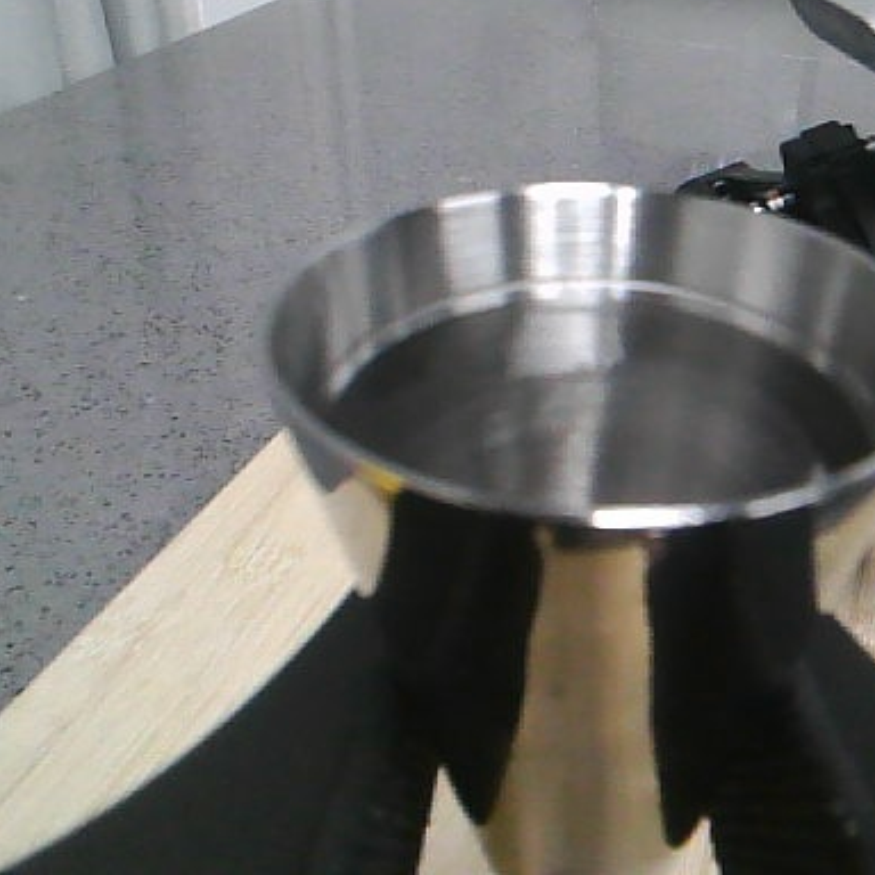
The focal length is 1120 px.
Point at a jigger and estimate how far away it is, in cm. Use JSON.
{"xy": [618, 409], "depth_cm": 9.9}
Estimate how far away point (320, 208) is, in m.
0.536
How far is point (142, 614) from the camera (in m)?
0.281
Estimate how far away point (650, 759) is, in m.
0.076
